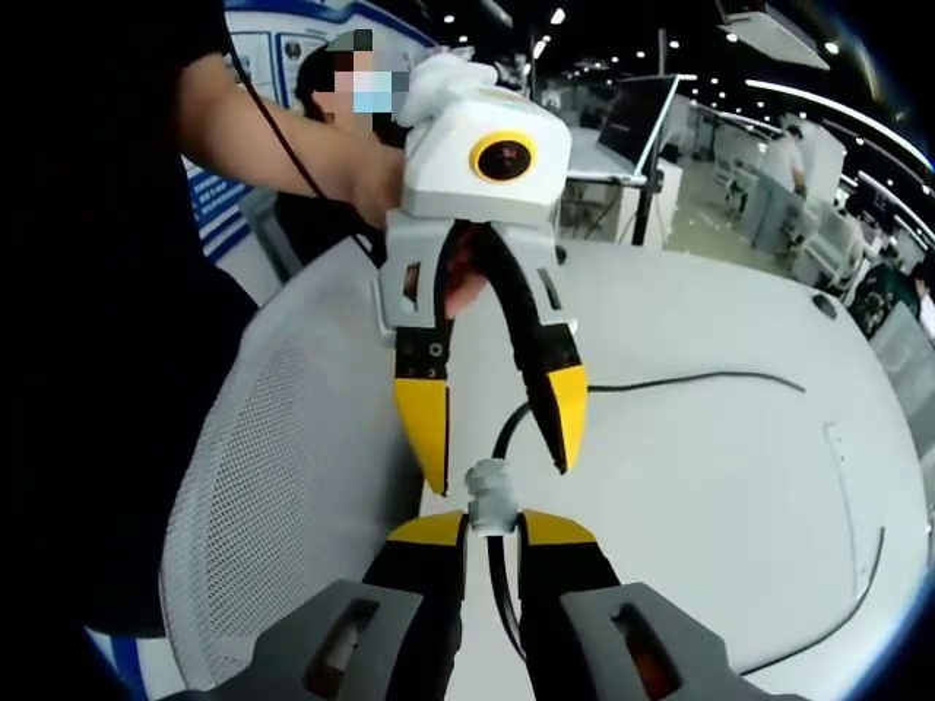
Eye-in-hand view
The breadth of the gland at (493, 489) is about 0.7 inches.
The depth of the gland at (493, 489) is 4.4 inches.
